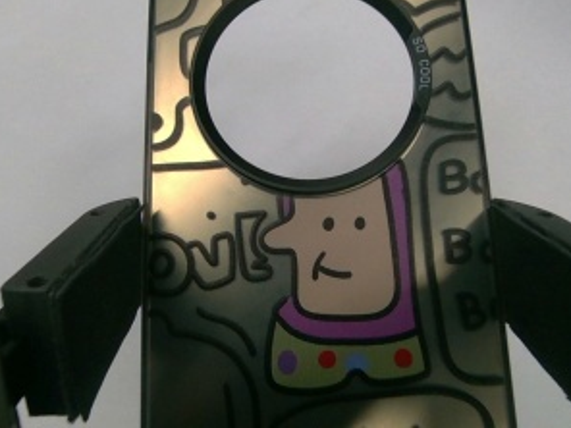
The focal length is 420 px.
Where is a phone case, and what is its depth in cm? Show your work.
Pixel: (323, 324)
Endpoints: (147, 196), (487, 196)
Size in pixels = 487 - 147 = 340 px
True size ≈ 7.0 cm
Distance = focal length × true size / size in pixels = 420 × 7.0 / 340 = 8.6 cm
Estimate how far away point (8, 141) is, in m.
0.225
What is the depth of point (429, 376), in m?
0.080
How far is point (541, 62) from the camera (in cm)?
22.8
